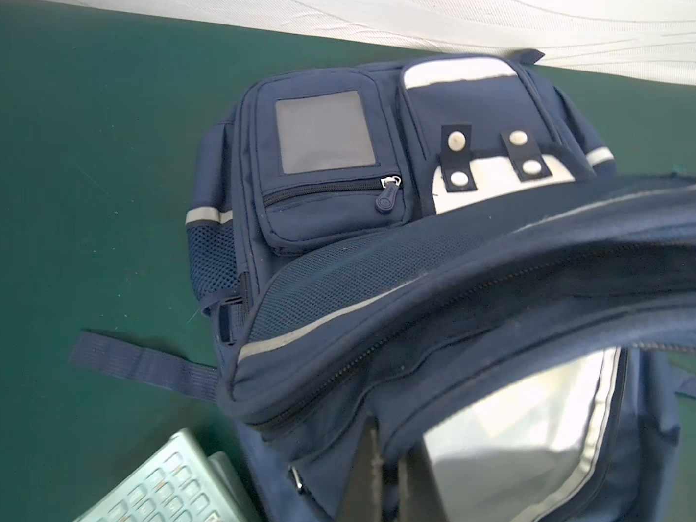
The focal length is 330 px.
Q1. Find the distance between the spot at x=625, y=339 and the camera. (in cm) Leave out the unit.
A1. 7.7

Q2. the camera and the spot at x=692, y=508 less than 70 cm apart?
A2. Yes

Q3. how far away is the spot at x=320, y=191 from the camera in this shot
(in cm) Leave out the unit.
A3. 25.4

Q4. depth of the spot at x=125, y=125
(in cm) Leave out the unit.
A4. 35.2

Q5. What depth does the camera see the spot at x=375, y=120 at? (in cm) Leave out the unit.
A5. 27.5

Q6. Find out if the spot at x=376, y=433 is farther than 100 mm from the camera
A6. No

